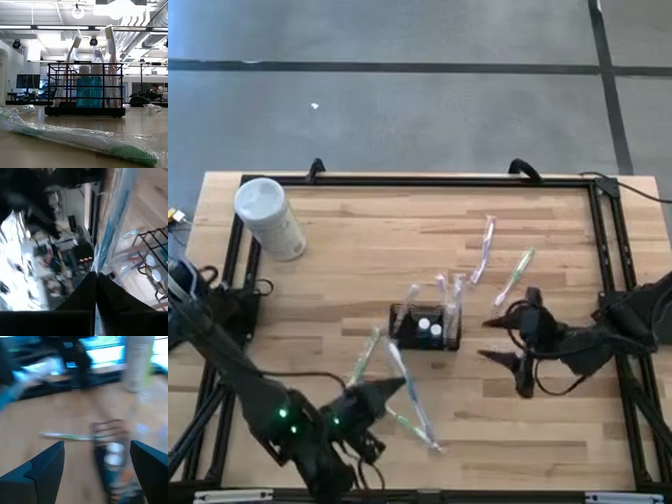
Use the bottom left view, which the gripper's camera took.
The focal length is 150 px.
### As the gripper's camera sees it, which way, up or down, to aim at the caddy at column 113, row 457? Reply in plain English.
The gripper should go down.

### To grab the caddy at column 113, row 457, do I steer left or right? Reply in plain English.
That's right.

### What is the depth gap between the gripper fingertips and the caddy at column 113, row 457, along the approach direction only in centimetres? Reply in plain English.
Estimated 13.3 cm.

